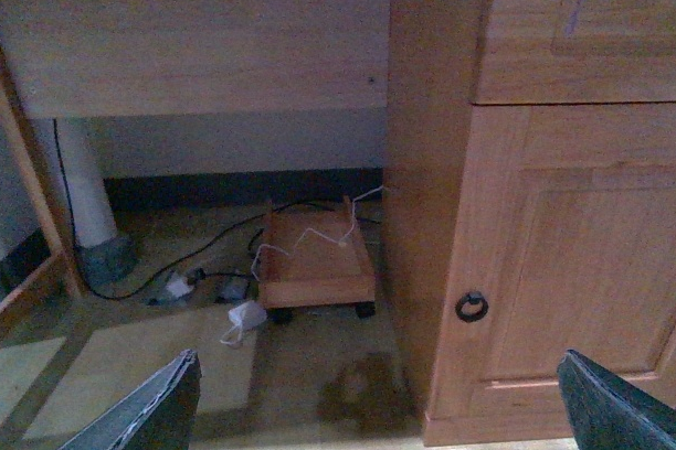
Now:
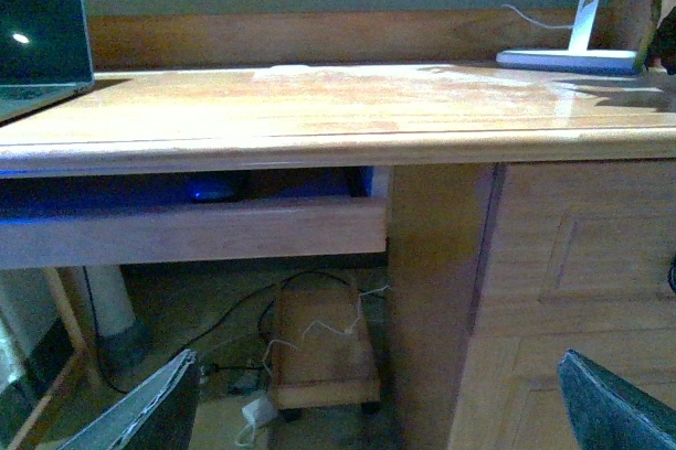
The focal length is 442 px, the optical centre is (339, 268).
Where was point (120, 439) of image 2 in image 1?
on the gripper
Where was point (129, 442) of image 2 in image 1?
on the gripper
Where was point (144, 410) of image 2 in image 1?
on the gripper
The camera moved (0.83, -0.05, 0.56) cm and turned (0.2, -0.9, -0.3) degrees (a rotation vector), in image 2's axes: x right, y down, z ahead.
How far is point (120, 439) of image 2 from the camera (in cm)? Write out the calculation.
Same point in image 1: it moves with the camera, so can't triangulate
Estimated depth ≈ 7.1 cm
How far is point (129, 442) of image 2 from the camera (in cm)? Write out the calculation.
Same point in image 1: it moves with the camera, so can't triangulate
Estimated depth ≈ 7.2 cm
